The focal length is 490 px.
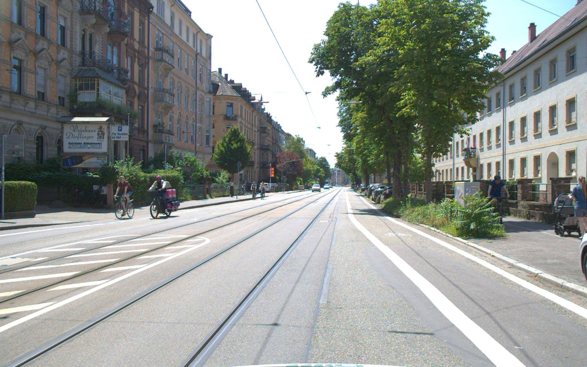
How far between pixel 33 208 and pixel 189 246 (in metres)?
12.0

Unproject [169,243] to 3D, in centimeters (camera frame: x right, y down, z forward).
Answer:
(-320, 151, 1230)

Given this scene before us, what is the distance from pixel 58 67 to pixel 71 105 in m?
2.62

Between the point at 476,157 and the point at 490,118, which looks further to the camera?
the point at 476,157

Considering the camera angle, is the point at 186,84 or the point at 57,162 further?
the point at 186,84

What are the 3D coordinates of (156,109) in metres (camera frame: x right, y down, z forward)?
(-13.63, -6.53, 47.40)

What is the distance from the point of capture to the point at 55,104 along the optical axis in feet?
103

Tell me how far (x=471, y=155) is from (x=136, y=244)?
44.8 metres

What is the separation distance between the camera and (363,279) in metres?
7.81

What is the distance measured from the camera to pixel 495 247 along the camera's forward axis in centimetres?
1168

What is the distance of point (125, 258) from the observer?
9.98m

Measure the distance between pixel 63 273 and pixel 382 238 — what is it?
813 centimetres

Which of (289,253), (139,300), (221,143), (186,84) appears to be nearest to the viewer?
(139,300)

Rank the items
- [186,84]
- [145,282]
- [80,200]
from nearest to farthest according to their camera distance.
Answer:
[145,282] < [80,200] < [186,84]

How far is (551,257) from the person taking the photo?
32.8 feet

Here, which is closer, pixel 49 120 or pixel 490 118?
pixel 49 120

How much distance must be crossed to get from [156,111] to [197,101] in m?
14.0

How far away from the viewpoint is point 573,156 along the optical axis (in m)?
30.1

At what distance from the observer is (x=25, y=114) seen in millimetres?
28270

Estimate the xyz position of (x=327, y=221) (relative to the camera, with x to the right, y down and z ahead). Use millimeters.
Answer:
(1140, 1525, 19198)

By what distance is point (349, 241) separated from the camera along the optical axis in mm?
12824

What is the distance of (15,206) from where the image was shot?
758 inches

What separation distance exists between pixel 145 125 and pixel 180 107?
395 inches
